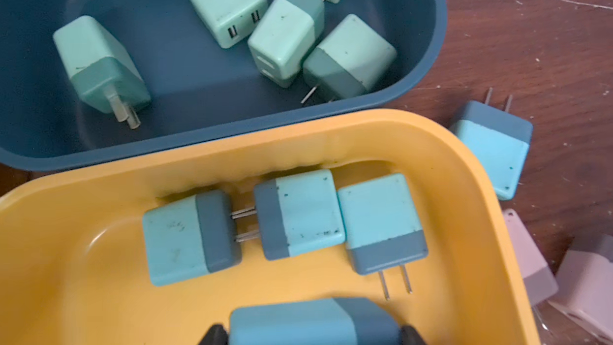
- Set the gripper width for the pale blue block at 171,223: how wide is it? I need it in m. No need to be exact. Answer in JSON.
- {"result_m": 0.03}
